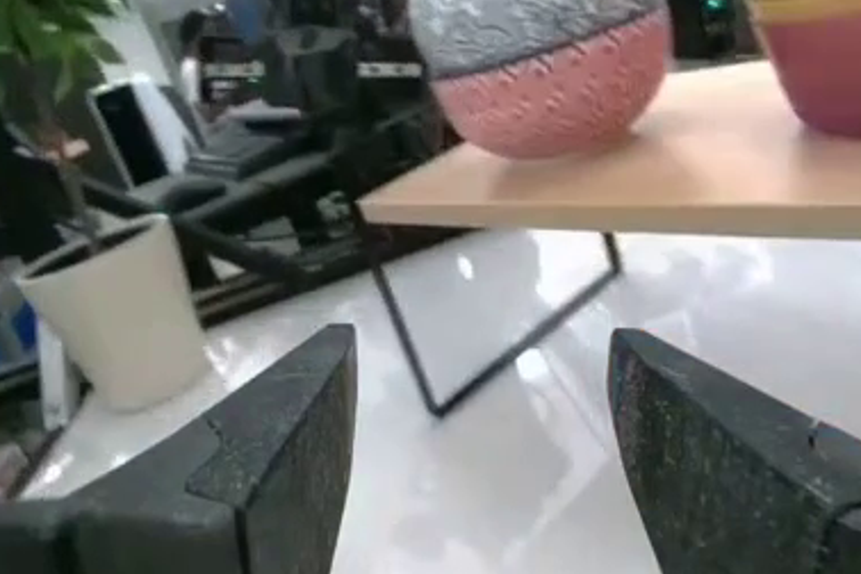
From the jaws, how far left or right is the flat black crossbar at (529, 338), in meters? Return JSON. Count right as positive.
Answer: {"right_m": 0.057}
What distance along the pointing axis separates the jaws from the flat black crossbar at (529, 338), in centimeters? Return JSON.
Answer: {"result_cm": 36.1}
